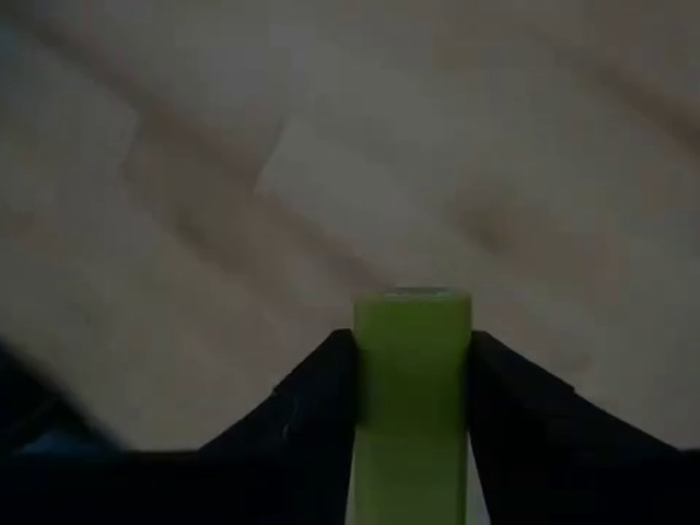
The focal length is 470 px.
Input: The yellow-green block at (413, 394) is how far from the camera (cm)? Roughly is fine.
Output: 9 centimeters
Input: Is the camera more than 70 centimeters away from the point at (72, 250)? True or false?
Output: false
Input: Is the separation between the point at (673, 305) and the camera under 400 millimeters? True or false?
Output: true
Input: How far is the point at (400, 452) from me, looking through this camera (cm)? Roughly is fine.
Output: 9 centimeters
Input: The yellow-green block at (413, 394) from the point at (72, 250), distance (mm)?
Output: 279 millimeters
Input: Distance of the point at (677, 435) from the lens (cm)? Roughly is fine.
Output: 21 centimeters
